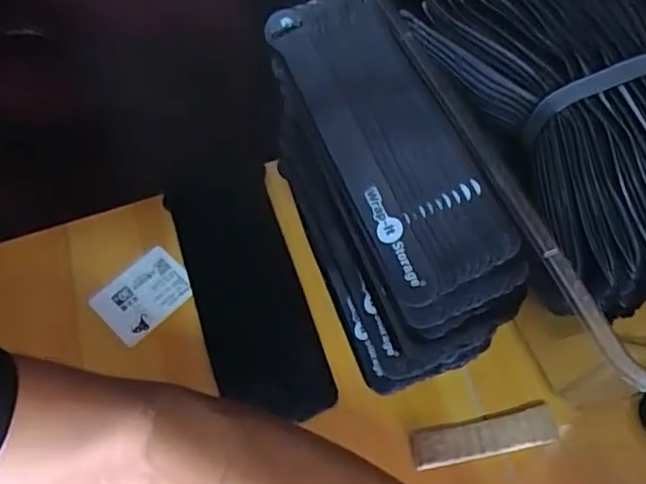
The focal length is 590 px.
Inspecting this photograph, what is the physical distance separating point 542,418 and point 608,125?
180 millimetres

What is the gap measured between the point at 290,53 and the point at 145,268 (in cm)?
18.8

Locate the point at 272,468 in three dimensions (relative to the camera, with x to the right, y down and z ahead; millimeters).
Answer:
(-21, 98, 268)

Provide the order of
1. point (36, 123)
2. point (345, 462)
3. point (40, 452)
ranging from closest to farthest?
point (40, 452) → point (345, 462) → point (36, 123)

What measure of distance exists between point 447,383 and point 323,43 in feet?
0.731

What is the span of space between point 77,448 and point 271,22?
248 millimetres

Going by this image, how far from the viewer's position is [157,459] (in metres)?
0.271

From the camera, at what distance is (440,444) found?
346 millimetres

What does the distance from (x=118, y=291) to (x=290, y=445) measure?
8.08 inches

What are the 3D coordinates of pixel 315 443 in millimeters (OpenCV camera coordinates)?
(-2, 93, 284)

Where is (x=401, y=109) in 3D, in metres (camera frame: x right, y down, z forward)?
(0.043, -0.073, 0.316)

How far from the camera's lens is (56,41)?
47.6cm

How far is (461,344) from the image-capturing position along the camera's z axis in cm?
32.7

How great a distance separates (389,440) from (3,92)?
407 millimetres

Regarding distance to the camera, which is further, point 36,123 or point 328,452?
point 36,123

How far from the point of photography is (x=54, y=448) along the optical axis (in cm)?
25.2

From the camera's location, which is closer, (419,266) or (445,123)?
(419,266)

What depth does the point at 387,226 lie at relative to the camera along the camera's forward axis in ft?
0.963

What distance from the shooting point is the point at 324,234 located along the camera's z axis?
1.378 ft

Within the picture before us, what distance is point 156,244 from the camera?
0.446 meters

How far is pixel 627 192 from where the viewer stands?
0.267 metres

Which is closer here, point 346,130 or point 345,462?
point 345,462

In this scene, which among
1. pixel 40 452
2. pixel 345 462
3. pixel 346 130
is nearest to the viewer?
pixel 40 452
